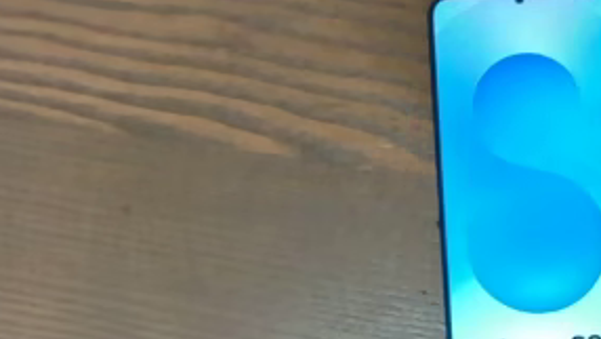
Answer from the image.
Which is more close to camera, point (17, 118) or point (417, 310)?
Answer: Point (417, 310).
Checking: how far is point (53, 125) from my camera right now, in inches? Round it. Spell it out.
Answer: Thirteen inches.
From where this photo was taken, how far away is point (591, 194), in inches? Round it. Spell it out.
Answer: Ten inches.
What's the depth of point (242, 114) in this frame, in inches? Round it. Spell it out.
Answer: Twelve inches.
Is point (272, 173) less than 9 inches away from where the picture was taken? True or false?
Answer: False.
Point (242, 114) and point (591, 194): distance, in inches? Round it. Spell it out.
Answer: Six inches.
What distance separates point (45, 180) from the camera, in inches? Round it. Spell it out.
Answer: Thirteen inches.
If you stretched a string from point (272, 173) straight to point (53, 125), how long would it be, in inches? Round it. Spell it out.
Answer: Four inches.
